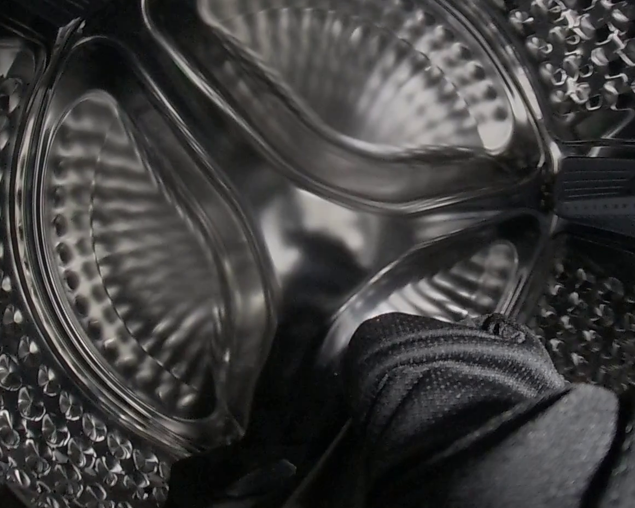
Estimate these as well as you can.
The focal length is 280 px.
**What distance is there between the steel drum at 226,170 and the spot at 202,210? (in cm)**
Around 3.0 cm.

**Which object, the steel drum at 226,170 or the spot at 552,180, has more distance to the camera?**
The spot at 552,180.

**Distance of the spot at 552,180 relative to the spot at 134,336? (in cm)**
Around 42.3 cm.

